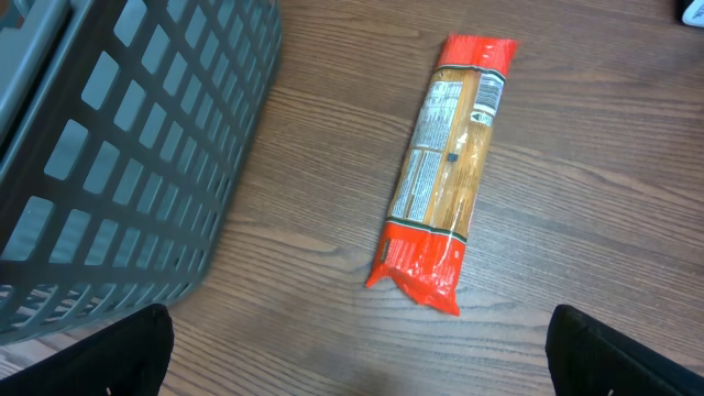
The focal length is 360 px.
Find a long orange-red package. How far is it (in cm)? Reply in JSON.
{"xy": [419, 256], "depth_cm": 32.5}
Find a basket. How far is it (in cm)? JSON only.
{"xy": [135, 78], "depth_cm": 18.2}
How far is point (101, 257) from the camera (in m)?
0.193
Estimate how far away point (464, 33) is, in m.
0.433
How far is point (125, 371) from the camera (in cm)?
7.9
